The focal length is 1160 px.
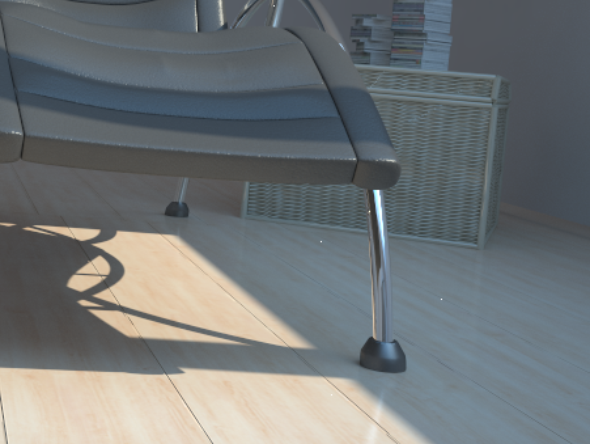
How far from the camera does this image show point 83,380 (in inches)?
64.6

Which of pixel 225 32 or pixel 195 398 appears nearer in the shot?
pixel 195 398

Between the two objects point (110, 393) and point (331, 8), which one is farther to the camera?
point (331, 8)

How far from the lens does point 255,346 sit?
1.97 metres

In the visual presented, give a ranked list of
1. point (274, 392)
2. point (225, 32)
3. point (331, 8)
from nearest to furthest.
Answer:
point (274, 392), point (225, 32), point (331, 8)

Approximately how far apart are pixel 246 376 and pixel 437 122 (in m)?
1.88

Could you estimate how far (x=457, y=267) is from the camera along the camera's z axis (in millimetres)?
3101

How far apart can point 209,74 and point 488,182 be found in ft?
5.69

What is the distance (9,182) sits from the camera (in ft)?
13.1

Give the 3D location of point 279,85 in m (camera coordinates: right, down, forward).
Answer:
(-0.03, -0.22, 1.89)

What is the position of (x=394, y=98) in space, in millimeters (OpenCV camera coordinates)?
(296, -370, 3519)

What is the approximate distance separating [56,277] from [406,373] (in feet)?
2.69

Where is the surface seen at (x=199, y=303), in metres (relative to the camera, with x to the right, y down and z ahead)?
(-0.19, 0.16, 2.27)

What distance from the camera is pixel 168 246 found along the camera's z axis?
293cm

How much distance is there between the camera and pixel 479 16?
4.94 meters

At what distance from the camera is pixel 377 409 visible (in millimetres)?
1680

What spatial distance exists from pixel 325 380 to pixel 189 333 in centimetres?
31

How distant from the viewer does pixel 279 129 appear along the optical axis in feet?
5.71

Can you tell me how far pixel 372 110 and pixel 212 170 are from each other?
0.32 metres

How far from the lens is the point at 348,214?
359cm

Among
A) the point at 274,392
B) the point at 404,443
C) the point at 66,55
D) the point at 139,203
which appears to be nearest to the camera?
the point at 404,443

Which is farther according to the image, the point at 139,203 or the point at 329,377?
the point at 139,203

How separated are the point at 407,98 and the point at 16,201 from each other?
1.23 meters
